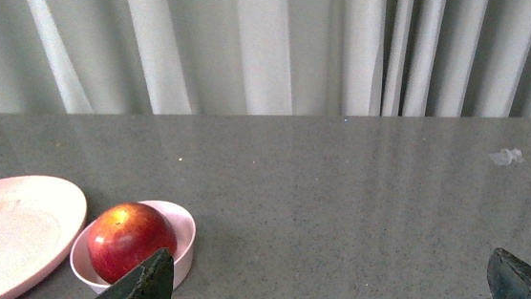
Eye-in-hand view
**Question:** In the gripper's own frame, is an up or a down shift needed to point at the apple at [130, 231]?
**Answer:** down

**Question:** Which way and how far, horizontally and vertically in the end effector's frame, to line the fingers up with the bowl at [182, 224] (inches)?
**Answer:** left 5; down 7

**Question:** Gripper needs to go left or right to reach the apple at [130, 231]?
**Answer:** left

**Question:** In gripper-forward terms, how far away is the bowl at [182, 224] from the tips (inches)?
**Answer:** 10

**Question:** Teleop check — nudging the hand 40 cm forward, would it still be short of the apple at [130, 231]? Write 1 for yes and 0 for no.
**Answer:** 0

